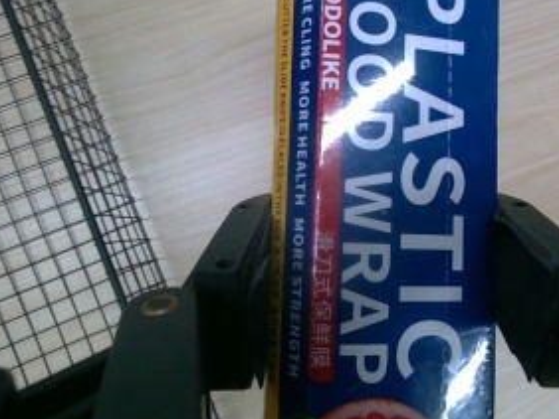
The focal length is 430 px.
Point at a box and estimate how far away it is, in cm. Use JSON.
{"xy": [379, 370], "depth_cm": 8.5}
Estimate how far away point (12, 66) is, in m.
0.252
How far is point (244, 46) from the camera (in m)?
0.269
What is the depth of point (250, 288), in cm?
7.5
